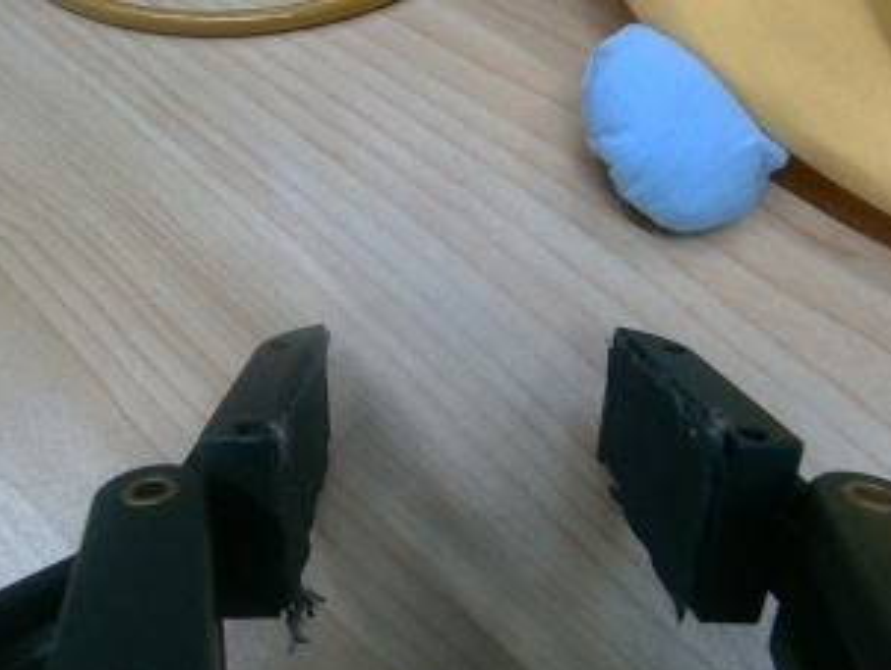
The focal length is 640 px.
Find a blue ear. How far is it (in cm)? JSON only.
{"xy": [688, 154], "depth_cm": 11.8}
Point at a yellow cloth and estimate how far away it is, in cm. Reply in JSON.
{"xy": [880, 81], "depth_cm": 11.6}
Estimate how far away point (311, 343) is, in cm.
9.0
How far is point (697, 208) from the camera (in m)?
0.121
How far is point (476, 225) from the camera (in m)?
0.132
